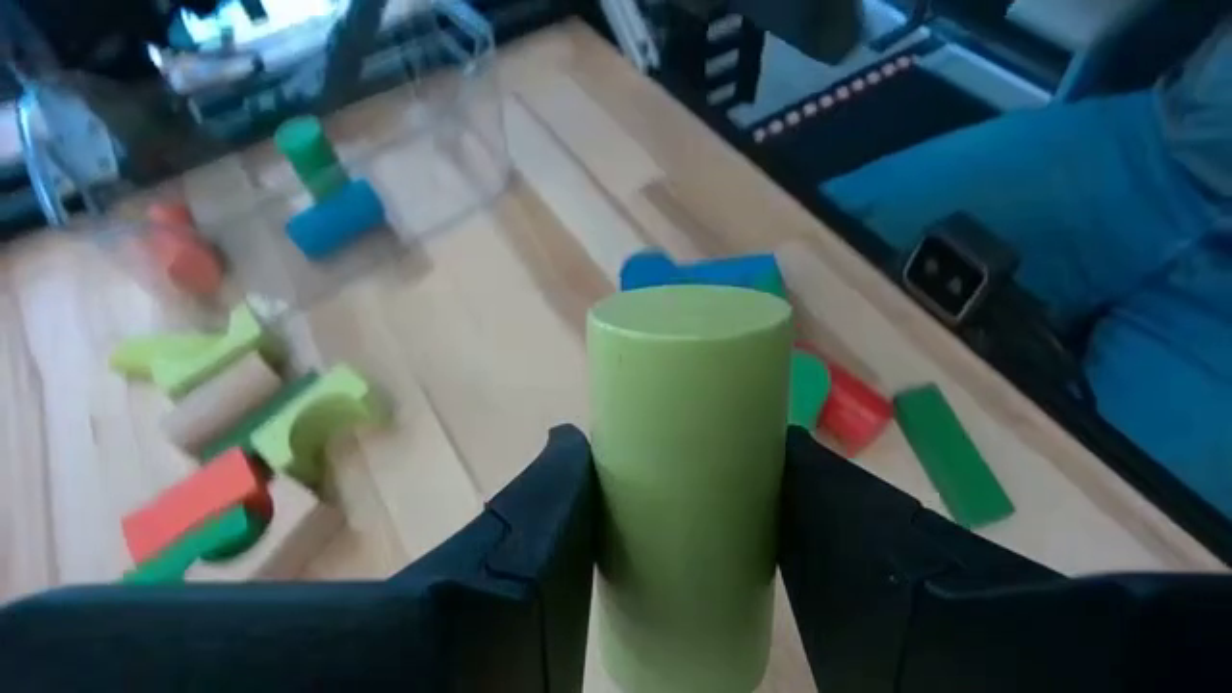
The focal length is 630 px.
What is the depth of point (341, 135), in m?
0.504
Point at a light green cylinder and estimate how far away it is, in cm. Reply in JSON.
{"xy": [686, 343], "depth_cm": 7.9}
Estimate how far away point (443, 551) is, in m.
0.064
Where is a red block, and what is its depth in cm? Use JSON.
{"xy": [224, 484], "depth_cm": 30.4}
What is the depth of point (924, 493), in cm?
31.0
